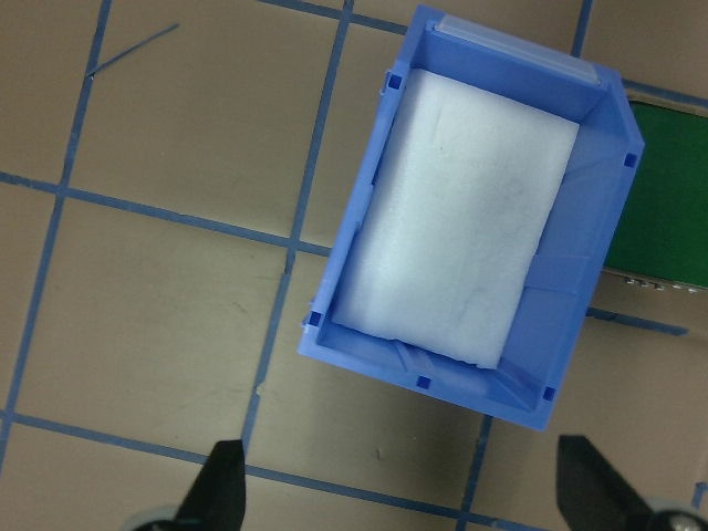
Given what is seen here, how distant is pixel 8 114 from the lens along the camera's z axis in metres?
0.518

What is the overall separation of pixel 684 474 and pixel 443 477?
25.6cm

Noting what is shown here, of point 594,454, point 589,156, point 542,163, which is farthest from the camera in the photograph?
point 542,163

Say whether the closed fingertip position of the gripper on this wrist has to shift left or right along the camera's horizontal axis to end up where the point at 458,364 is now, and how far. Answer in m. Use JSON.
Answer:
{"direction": "right", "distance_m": 0.085}

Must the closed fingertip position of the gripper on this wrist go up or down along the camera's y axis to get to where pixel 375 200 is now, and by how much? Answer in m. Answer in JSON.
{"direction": "up", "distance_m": 0.122}

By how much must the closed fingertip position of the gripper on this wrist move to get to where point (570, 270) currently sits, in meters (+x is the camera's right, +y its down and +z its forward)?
(0.160, -0.055, 0.255)

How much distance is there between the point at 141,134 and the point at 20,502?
39.9 cm

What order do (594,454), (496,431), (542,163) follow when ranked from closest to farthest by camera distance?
(594,454) → (542,163) → (496,431)

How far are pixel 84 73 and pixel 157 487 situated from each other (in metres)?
0.429

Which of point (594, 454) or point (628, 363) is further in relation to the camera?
point (628, 363)

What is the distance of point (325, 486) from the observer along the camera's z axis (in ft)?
1.744

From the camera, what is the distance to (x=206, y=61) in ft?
1.708

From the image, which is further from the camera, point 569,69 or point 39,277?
point 39,277

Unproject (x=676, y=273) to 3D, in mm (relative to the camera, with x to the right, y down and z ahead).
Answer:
(287, 6, 460)

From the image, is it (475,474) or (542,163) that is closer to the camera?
(542,163)

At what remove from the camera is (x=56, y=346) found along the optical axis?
1.718 feet

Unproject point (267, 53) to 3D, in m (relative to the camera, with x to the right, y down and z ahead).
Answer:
(-0.091, -0.217, 0.521)

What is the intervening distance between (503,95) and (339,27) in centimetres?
18.0

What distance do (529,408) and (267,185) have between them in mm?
323

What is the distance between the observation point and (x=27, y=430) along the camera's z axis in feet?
1.721

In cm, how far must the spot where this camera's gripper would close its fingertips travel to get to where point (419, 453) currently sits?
39.9

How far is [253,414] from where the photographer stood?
0.528m

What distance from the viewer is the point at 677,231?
1.509 ft

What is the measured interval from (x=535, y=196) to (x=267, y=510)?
1.372 feet

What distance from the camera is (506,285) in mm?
498

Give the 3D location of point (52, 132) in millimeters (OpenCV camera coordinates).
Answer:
(-309, -137, 519)

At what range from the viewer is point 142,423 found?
0.527 meters
